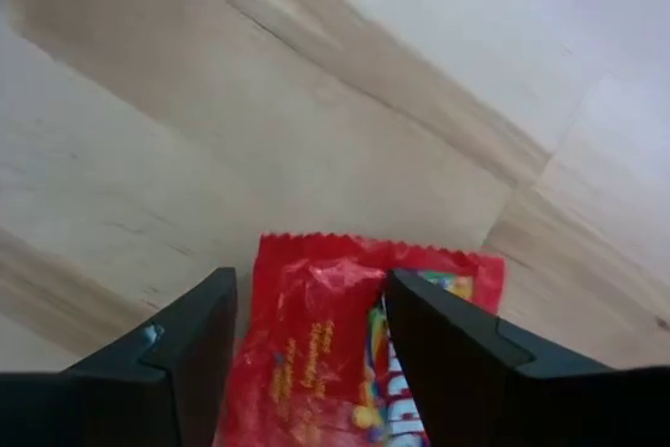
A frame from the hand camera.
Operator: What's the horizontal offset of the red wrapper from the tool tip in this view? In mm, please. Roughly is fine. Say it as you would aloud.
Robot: Left: six millimetres
